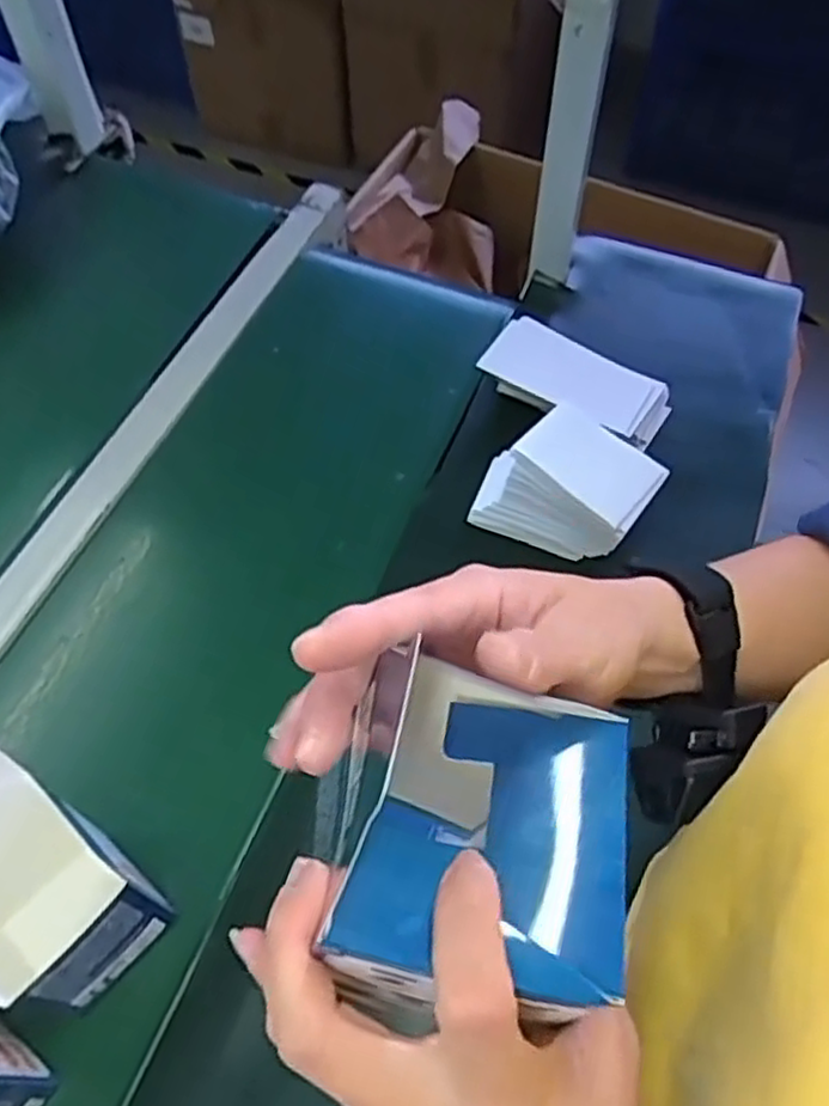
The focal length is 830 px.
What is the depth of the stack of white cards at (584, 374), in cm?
79.9
